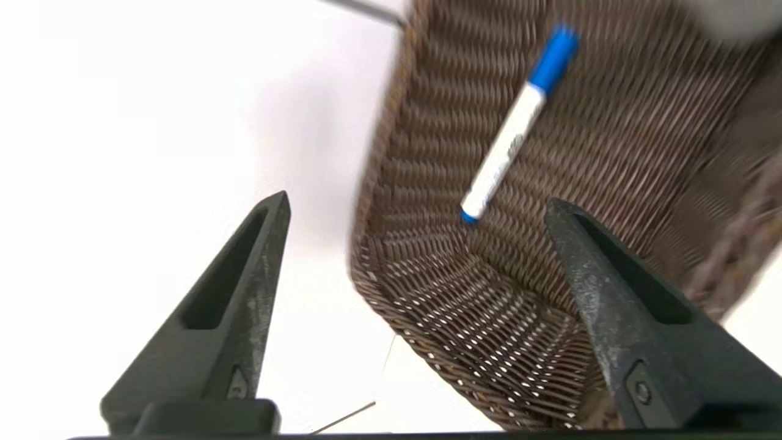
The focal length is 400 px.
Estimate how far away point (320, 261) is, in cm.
30.4
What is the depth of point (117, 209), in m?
0.195
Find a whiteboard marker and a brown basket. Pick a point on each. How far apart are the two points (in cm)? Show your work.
Whiteboard marker: pixel (563, 43), depth ~ 25.0 cm
Brown basket: pixel (652, 144), depth ~ 22.9 cm
Difference in the image plane ~ 8.1 cm
Depth difference = 25.0 - 22.9 = 2.1 cm
Straight-line distance = sqrt(difference in the image plane**2 + depth difference**2) = sqrt(8.1**2 + 2.1**2) = 8.4 cm
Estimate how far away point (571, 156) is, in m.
0.263
